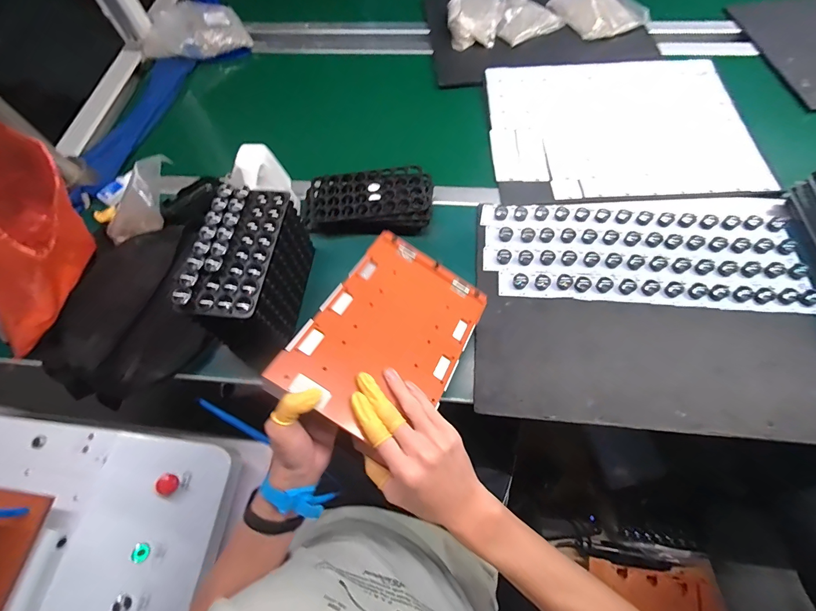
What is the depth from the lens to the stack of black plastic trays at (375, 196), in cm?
65.0
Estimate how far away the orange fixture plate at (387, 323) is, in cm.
42.5
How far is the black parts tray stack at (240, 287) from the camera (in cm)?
53.7
